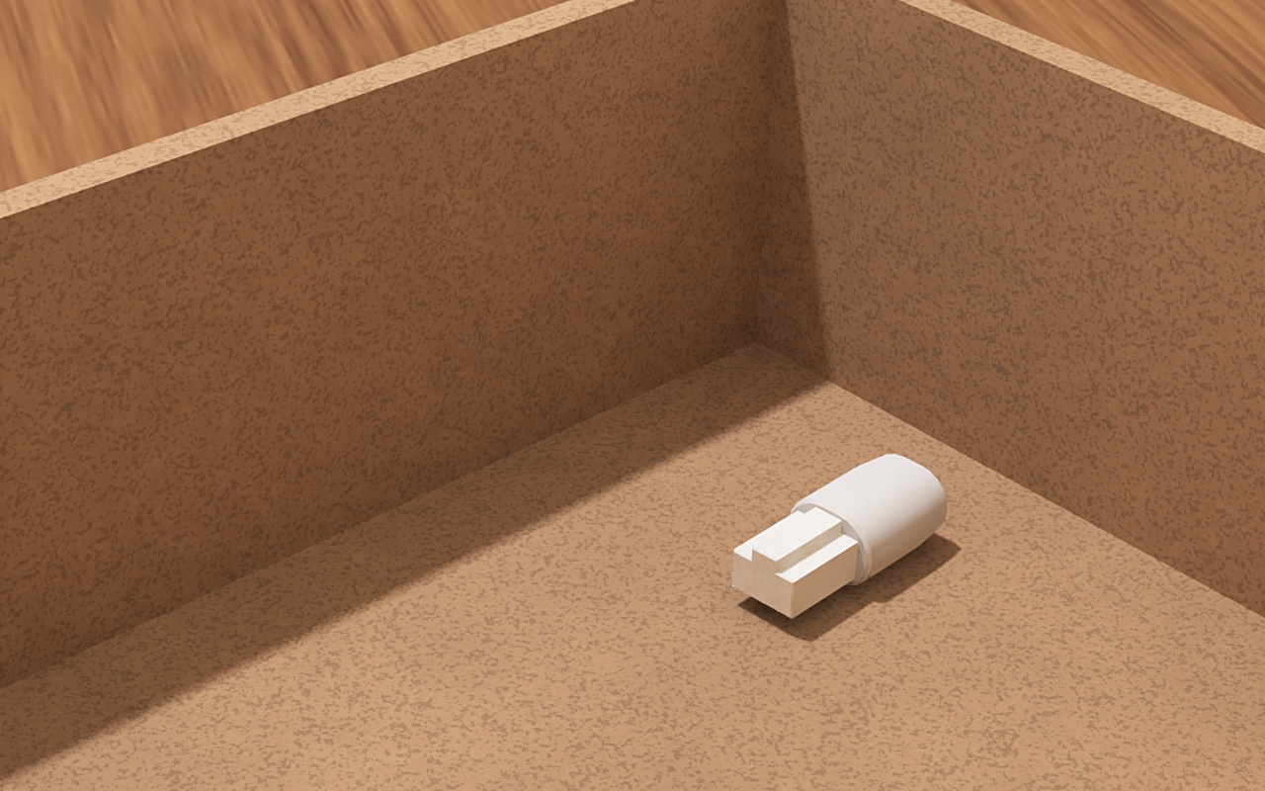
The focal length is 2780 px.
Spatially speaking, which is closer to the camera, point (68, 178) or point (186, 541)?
point (68, 178)

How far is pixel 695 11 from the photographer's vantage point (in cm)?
43.4

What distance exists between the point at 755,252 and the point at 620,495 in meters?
0.06

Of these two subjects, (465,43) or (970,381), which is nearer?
(465,43)

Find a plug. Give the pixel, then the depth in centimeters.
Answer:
(841, 534), 41.2 centimeters

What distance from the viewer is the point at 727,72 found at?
0.45 meters

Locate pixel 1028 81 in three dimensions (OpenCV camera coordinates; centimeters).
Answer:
(5.9, -4.7, 41.2)

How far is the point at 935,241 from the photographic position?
1.438 feet

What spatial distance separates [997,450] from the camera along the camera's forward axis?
444 millimetres

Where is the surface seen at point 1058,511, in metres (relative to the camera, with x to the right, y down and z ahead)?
(0.067, 0.018, 0.436)

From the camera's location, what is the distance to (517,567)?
1.375ft

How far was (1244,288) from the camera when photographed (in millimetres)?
395

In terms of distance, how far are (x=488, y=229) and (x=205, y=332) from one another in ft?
0.17

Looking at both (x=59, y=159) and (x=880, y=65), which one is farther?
(x=59, y=159)

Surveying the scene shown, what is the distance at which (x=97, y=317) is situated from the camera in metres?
0.38

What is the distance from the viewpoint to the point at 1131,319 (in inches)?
16.26

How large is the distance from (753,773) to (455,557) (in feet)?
0.22

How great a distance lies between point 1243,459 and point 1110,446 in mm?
25
